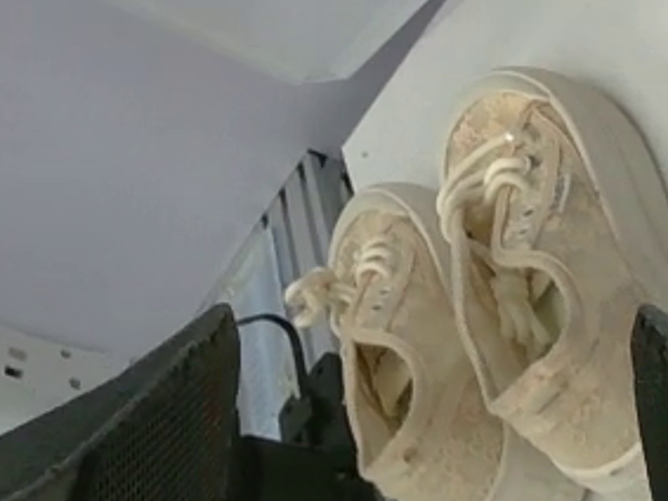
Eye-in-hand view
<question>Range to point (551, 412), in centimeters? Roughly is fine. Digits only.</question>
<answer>32</answer>
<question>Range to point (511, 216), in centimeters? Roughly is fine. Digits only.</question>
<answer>39</answer>
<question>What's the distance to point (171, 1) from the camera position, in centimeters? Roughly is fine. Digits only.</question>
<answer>65</answer>
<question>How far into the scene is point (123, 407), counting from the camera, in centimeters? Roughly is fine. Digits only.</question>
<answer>11</answer>
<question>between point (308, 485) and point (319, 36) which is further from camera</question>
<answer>point (319, 36)</answer>
